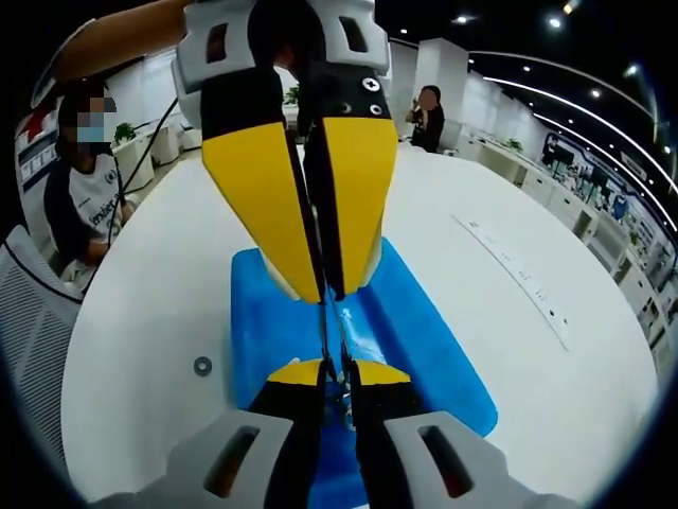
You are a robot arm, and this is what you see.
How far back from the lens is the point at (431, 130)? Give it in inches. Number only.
72.7
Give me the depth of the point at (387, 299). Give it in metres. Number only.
0.177
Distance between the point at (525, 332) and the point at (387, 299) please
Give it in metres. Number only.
0.172
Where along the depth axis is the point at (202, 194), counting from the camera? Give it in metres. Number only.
0.333
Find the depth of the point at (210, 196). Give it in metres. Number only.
0.327
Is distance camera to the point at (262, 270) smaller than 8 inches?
Yes.
